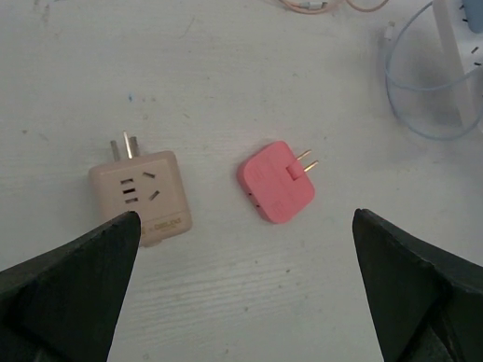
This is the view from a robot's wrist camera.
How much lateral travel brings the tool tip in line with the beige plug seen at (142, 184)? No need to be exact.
Around 3 inches left.
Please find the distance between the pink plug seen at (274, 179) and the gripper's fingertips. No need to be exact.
7 inches in a straight line.
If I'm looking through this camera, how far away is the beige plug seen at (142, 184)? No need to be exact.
The depth is 9 inches.
